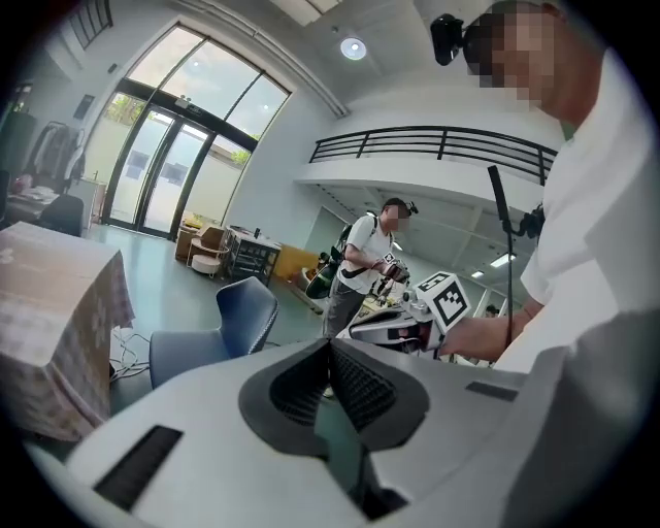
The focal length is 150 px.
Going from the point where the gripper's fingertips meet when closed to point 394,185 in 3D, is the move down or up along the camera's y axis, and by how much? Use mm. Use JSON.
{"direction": "up", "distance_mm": 1266}

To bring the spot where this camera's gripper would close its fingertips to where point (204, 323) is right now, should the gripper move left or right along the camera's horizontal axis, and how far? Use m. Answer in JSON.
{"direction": "left", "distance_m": 1.211}

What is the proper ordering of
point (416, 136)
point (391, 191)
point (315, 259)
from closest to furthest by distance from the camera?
1. point (416, 136)
2. point (391, 191)
3. point (315, 259)

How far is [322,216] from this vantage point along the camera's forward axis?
470.4 centimetres

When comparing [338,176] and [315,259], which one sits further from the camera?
[315,259]

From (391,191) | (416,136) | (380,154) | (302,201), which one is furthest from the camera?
(302,201)

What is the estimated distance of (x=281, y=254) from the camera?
13.295ft

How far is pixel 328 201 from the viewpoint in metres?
4.60

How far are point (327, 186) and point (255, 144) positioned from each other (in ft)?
6.76

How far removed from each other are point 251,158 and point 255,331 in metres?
3.78

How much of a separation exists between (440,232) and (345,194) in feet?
8.48

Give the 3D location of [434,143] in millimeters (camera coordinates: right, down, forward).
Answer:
(1667, -1901, 1820)

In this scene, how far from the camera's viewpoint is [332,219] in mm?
5002

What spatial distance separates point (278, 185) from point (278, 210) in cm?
64.1

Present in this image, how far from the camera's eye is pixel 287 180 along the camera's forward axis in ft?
11.72

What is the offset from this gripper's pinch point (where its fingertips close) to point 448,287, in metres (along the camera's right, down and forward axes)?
(0.167, -0.019, 0.086)

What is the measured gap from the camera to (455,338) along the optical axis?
0.661 feet

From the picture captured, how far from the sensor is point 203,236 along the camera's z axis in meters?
2.25

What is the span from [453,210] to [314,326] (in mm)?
3096

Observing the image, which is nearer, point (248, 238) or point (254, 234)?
point (248, 238)

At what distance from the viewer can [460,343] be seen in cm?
20.1

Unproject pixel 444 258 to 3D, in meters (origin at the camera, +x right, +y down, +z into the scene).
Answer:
(3.741, -0.175, 4.368)

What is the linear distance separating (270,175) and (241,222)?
4.224 ft

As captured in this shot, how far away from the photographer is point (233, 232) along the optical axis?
2.35 metres

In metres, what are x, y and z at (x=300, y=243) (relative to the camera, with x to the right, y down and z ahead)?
(-0.843, -0.587, 4.526)

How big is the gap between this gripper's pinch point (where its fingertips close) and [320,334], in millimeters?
2142

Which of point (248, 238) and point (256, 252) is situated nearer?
point (248, 238)
